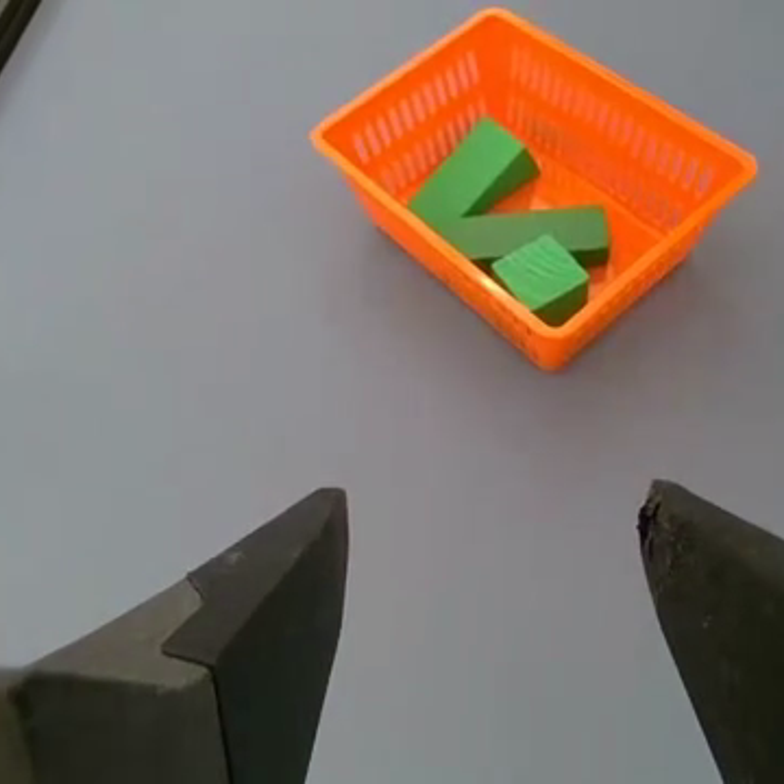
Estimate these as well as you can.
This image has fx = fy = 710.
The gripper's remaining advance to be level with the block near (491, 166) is 25.2 cm.
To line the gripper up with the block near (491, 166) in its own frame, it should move 1.7 cm right and 4.5 cm up.
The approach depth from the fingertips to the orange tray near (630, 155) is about 23.1 cm.
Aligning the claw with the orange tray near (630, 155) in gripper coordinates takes 7.7 cm right and 5.0 cm up.
